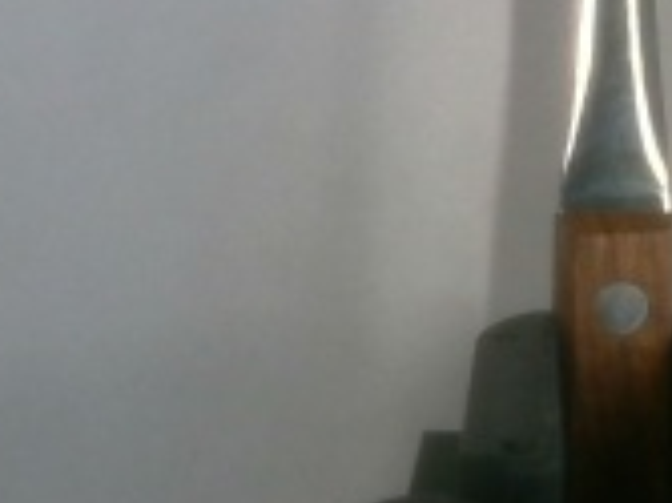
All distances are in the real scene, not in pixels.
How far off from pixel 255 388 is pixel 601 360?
0.05 m

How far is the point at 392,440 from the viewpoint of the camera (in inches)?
4.65

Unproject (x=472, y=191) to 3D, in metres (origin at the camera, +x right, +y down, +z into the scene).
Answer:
(0.018, -0.008, 0.116)

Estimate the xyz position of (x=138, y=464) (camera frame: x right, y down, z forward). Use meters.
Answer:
(-0.025, 0.029, 0.123)

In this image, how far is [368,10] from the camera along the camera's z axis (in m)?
0.12

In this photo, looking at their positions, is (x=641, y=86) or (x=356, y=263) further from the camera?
(x=356, y=263)

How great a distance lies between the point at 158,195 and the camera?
122 millimetres

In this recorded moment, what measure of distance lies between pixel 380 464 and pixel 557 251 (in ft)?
0.15

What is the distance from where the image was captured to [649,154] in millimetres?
84

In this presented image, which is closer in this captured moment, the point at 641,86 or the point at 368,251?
the point at 641,86

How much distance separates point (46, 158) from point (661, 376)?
83 millimetres

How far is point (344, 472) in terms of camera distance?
0.391 ft

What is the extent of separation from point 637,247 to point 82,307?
7.4 centimetres

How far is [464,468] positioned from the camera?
70mm

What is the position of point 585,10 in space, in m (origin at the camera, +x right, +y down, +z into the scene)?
(0.025, -0.024, 0.087)

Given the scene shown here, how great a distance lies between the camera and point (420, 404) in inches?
4.63

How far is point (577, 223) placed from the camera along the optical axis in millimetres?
84

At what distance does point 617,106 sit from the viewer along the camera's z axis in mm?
85

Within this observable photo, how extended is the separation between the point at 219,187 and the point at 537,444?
2.52 inches

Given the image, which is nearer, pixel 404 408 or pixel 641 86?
pixel 641 86

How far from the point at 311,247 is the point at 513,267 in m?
0.03
